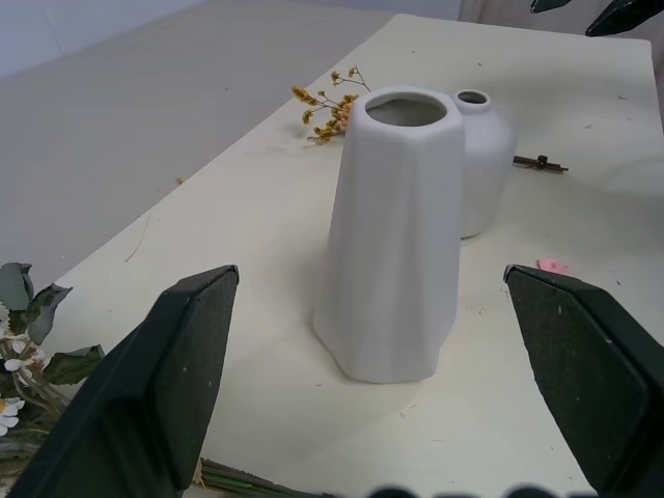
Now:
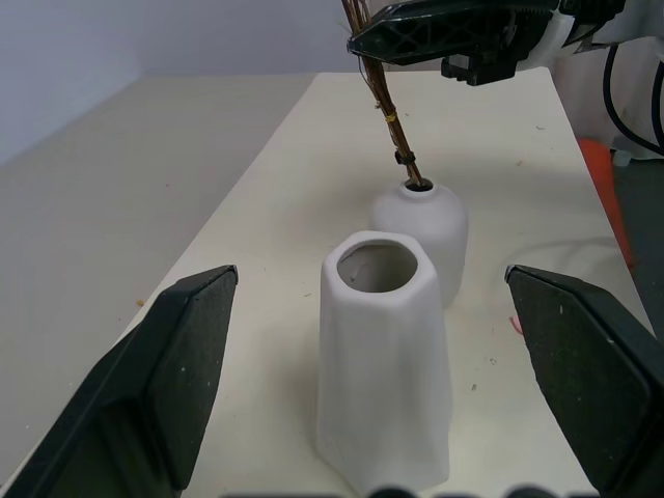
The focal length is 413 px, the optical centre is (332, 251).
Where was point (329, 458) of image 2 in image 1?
[321, 330]
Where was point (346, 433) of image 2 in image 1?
[341, 297]
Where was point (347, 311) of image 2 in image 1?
[365, 149]
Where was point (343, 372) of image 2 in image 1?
[350, 225]
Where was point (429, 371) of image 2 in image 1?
[436, 247]
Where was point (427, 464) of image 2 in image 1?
[415, 354]
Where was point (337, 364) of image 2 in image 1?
[346, 215]
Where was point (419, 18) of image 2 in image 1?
out of view
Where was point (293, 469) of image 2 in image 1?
[285, 339]
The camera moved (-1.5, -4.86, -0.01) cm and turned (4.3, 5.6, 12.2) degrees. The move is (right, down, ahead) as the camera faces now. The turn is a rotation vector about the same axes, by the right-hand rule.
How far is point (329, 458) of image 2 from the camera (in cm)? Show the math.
In image 1: (321, 330)
Lens distortion: small
Corrected for the turn = (321, 330) rotated by (-4.3, -5.6, -12.2) degrees = (301, 368)
Disparity in y = 368 − 458 = -90 px
Pixels from centre = 368 − 251 = 117 px
Depth = (focal length × move down − pixels from centre × move ahead) / disparity = (413 × (-4.86) − 117 × (-0.01)) / (-90) = (-2007.18 − (-1.17)) / (-90) = -2006.01 / (-90) = 22.3 cm
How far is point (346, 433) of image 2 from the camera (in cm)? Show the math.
In image 1: (341, 297)
Lens distortion: small
Corrected for the turn = (341, 297) rotated by (-4.3, -5.6, -12.2) degrees = (314, 330)
Disparity in y = 330 − 433 = -103 px
Pixels from centre = 330 − 251 = 79 px
Depth = (focal length × move down − pixels from centre × move ahead) / disparity = (413 × (-4.86) − 79 × (-0.01)) / (-103) = (-2007.18 − (-0.79)) / (-103) = -2006.39 / (-103) = 19.5 cm
